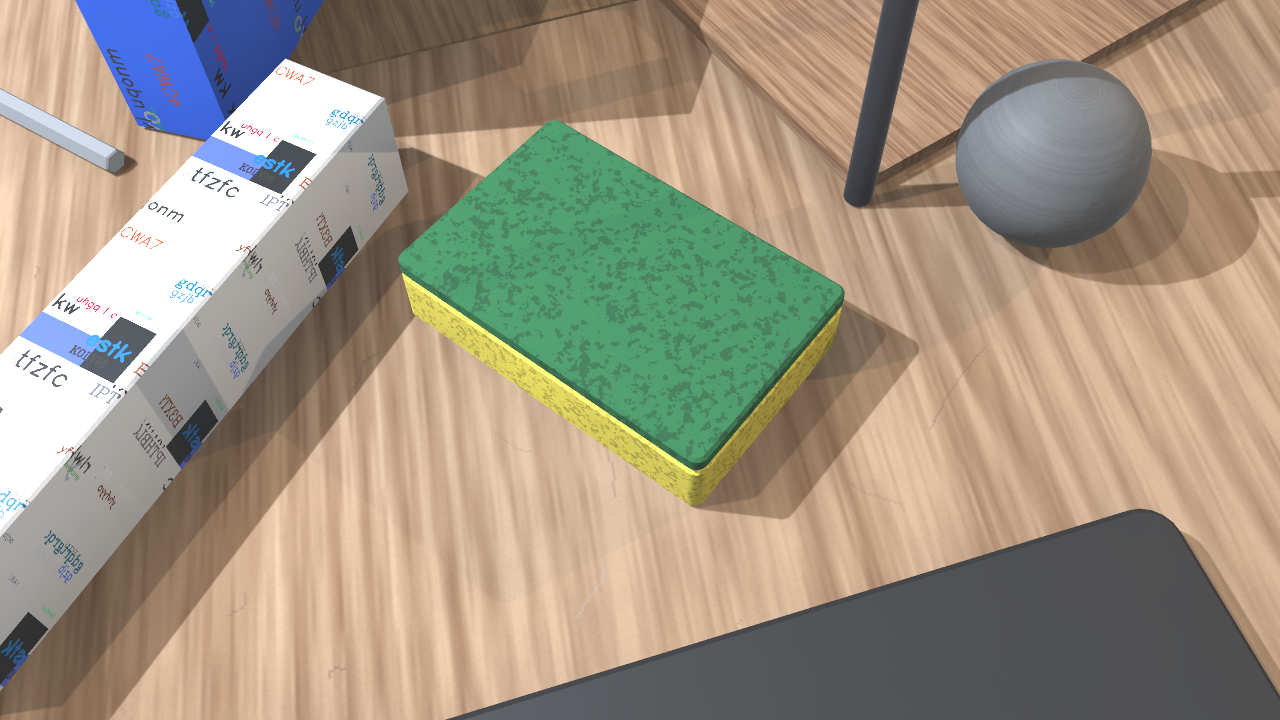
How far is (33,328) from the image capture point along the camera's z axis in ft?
1.046

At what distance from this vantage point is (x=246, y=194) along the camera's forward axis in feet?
1.126

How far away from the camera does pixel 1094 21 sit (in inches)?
17.05

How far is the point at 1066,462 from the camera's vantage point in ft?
1.133

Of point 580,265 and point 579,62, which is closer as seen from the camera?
point 580,265

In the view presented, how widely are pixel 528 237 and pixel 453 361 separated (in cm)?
4.4

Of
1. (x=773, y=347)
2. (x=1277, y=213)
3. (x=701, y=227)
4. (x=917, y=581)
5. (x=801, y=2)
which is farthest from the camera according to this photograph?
(x=801, y=2)

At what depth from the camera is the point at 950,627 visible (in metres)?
0.306

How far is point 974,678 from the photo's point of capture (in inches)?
11.79

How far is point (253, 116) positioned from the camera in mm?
360

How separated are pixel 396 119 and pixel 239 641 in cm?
18.8

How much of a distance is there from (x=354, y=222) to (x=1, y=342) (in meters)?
0.113

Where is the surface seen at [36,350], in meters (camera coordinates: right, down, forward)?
(-0.157, -0.002, 0.315)

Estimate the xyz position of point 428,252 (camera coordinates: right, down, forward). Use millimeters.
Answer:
(-61, -31, 352)

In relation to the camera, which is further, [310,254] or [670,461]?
[310,254]

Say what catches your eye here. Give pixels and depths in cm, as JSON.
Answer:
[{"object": "sponge", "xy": [624, 306], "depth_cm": 34.1}]

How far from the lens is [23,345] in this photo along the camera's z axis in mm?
316

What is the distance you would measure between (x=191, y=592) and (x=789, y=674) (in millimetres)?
160
